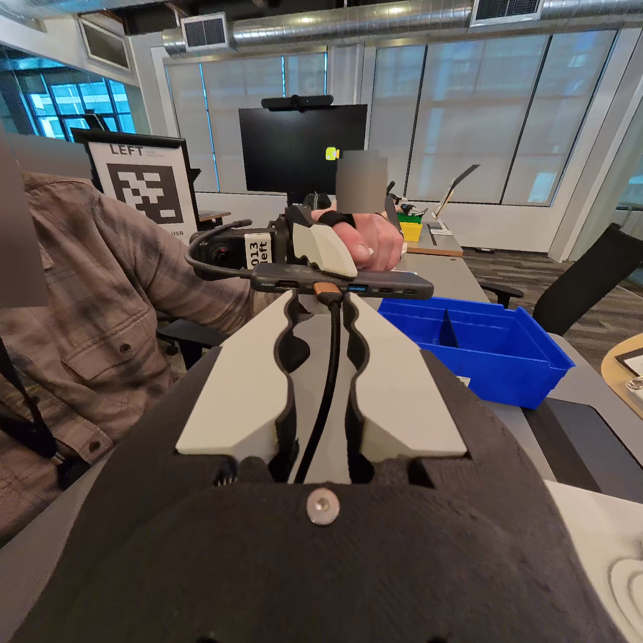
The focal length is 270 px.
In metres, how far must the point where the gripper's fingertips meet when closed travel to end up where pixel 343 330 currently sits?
0.51

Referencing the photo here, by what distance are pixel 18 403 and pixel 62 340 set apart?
7.3 centimetres

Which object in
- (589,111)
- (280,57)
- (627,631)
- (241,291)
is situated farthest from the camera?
(280,57)

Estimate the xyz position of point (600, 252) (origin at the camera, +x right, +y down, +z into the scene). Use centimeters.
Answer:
(107.7, -26.7, 104.2)

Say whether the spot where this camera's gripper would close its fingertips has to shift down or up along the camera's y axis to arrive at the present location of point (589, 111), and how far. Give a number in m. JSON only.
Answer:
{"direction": "up", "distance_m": 2.817}

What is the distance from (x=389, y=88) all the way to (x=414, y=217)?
11.072 feet

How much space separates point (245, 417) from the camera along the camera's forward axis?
7.0 cm

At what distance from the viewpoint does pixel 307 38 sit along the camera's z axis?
3545 mm

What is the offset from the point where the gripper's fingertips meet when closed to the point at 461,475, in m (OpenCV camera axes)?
(0.030, 0.048, -0.094)

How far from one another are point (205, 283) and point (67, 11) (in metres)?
5.13

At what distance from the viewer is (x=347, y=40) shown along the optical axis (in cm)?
357.7

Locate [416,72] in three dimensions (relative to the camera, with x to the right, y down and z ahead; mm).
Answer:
(1385, -3645, 3949)

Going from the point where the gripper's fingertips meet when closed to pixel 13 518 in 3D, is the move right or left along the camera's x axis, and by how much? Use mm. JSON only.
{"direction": "left", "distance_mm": 320}

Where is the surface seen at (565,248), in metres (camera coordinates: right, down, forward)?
(3.711, -1.101, 4.098)

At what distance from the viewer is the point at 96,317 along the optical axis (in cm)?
34.6

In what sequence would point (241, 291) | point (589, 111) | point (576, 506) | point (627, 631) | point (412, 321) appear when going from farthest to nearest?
point (589, 111)
point (412, 321)
point (241, 291)
point (576, 506)
point (627, 631)

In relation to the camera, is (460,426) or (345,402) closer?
(460,426)

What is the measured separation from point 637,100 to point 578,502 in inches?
213.79

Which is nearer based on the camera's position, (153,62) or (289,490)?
(289,490)

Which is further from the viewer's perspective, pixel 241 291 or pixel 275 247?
pixel 241 291

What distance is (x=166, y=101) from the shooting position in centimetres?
456.4

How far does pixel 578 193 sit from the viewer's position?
396.2cm

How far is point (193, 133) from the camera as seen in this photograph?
194.69 inches

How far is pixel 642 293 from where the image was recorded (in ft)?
10.20

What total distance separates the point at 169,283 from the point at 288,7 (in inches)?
210.85

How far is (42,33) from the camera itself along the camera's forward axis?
3409mm

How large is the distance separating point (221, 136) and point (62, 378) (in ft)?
19.35
